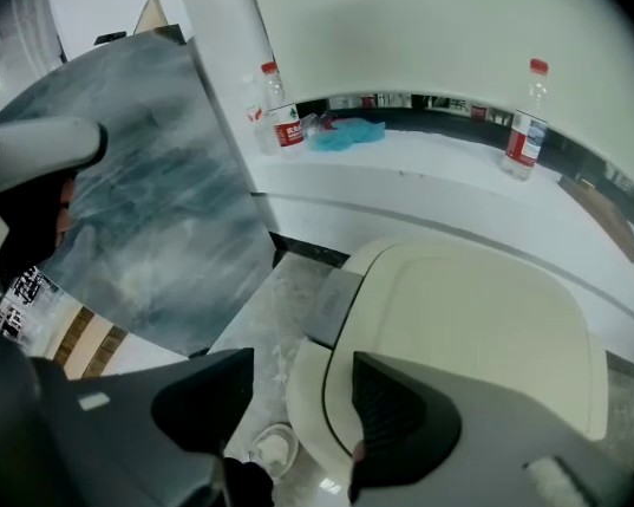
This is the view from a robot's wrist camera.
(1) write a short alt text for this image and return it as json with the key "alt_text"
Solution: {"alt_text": "wide-angle view past dark gripper jaws toward a cream-colored lid and a white ledge"}
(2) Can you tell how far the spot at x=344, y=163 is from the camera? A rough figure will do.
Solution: Looks like 0.34 m.
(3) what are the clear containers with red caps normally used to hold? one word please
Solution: drinks
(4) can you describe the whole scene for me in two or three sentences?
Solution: a wide-angle camera looks past dark gripper jaws at a cream-colored object with a rounded, lid-like top. behind it is a white ledge with clear plastic bottles and something crumpled and blue on it. a large blue-grey marbled panel fills much of the left side.
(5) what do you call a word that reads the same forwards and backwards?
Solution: a palindrome
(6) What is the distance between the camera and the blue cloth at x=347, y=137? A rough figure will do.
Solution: It's about 0.40 m away.
